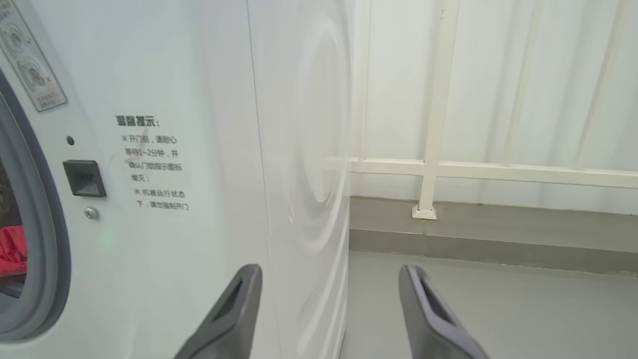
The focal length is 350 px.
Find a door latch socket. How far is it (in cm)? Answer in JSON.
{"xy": [83, 175], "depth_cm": 19.6}
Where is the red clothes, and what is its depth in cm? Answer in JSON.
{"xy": [4, 254], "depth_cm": 34.7}
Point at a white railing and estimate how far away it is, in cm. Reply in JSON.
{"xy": [433, 169], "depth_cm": 96.8}
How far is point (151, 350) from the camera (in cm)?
21.9
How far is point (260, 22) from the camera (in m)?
0.179
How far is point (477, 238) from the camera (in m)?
0.950
